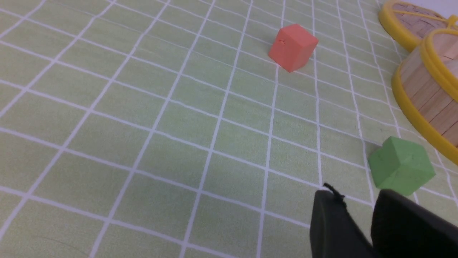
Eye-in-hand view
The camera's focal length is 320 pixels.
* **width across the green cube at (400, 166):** 5.6 centimeters.
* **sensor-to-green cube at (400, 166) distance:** 28.1 centimeters.
